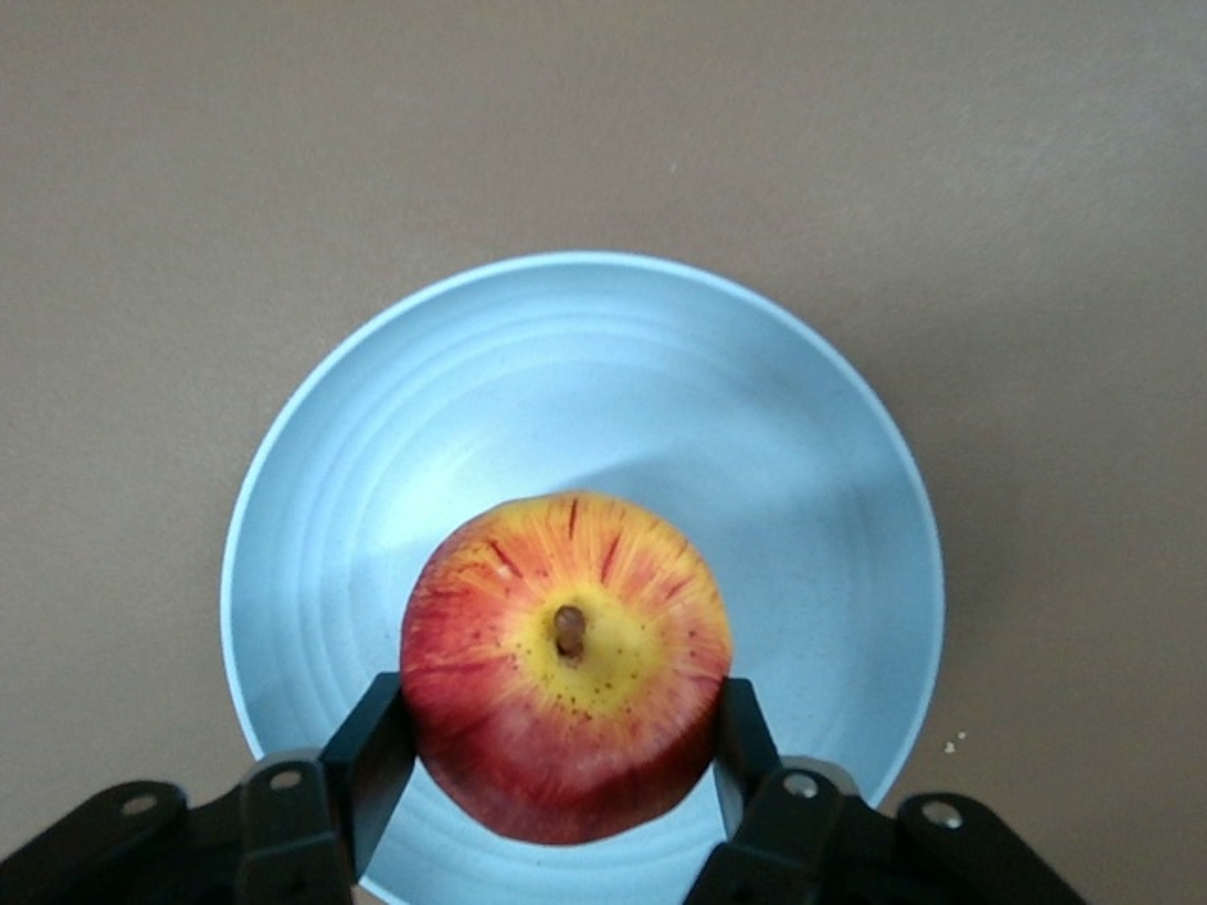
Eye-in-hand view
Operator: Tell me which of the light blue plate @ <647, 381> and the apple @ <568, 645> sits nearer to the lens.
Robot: apple
